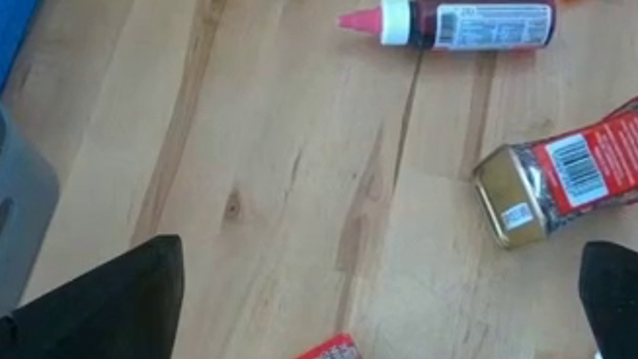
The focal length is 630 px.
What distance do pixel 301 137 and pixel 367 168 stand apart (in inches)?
1.61

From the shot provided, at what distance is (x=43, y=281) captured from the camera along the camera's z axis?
0.328 m

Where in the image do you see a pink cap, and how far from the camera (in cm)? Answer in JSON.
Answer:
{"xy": [363, 22], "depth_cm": 35.1}

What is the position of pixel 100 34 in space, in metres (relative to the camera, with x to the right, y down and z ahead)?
(-0.128, -0.085, 0.367)

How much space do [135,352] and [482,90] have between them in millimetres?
310

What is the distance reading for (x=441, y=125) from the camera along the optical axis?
1.171ft

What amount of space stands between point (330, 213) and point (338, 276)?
1.32 inches

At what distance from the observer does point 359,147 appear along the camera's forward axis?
35.2 centimetres

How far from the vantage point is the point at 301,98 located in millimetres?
359

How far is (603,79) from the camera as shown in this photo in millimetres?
367

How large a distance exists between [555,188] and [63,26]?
28.6 centimetres

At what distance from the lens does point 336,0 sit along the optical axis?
37.7cm

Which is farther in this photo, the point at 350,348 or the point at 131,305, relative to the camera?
the point at 350,348

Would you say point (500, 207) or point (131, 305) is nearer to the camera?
point (131, 305)

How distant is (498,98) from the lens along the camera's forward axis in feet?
1.188

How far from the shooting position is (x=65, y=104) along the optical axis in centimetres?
35.5

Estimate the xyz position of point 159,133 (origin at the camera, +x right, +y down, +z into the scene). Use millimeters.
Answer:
(-89, -26, 352)

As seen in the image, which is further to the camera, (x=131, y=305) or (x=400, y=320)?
(x=400, y=320)
